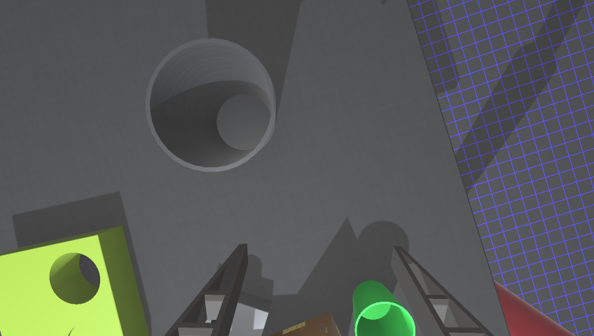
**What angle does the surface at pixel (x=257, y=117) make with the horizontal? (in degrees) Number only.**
0

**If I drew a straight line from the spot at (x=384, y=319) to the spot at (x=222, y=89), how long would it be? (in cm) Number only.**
27.4

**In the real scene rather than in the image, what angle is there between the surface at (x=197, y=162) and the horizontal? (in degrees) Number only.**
81

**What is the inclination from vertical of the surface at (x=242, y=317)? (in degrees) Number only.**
90

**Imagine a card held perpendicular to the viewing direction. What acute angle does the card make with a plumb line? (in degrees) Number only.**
86

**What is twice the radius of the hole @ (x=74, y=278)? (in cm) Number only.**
5.1

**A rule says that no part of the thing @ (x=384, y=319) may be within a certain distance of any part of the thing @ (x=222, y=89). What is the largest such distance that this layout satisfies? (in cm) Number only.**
15.9

